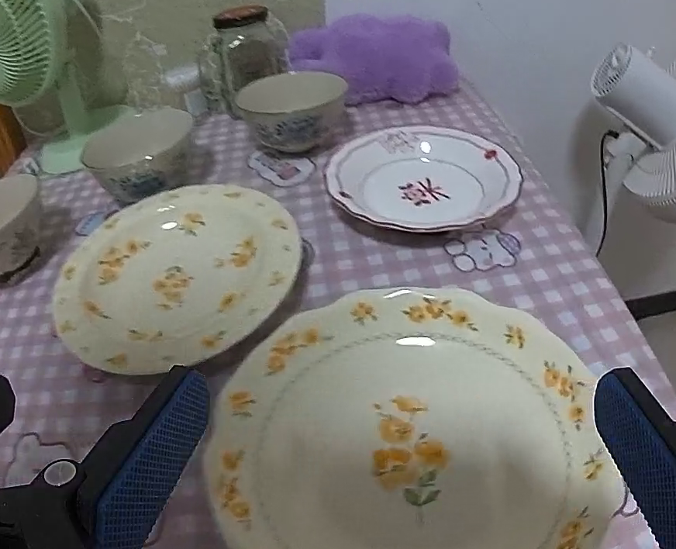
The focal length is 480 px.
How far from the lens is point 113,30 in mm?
596

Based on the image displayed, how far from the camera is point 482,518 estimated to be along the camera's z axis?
0.216m

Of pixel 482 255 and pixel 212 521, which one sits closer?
pixel 212 521

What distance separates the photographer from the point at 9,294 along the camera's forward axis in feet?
1.273

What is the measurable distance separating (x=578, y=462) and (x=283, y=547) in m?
0.155

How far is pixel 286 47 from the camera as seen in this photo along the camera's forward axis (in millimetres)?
639

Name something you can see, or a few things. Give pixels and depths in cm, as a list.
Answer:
- scalloped plate [413,454]: 24.9 cm

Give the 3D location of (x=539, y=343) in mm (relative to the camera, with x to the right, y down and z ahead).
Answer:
(118, 43, 263)

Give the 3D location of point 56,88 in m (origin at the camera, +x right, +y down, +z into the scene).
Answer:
(-0.394, -0.241, 0.536)

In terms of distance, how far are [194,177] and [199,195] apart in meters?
0.104

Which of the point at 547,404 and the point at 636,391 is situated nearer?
the point at 636,391

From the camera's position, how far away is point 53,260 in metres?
0.421

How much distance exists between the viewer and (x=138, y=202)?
412 mm

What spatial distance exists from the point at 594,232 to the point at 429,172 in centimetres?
63.5

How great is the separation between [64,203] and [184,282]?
256mm

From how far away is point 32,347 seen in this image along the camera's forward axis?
337mm

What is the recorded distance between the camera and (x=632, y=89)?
50.4 cm

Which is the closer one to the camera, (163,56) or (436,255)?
(436,255)
